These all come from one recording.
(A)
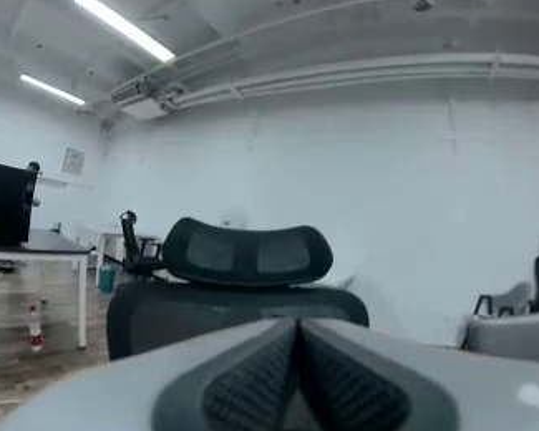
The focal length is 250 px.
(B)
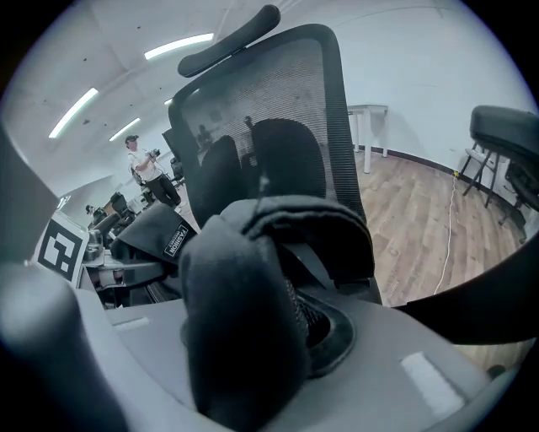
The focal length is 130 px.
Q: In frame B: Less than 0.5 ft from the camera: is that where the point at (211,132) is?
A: no
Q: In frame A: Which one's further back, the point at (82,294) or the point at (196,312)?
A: point at (82,294)
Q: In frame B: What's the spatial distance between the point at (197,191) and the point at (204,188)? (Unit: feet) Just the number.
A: 0.1
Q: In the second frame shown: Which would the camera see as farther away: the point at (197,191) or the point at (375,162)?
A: point at (375,162)
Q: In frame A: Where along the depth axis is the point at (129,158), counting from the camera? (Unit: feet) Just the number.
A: 15.9
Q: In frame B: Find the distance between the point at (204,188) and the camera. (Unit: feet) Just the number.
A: 1.0
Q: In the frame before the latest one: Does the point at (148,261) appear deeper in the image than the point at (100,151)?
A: no
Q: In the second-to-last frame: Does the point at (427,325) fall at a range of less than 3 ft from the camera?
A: no
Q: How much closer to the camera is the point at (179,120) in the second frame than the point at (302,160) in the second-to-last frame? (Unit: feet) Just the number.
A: 8.8
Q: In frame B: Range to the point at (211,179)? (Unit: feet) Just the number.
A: 1.0
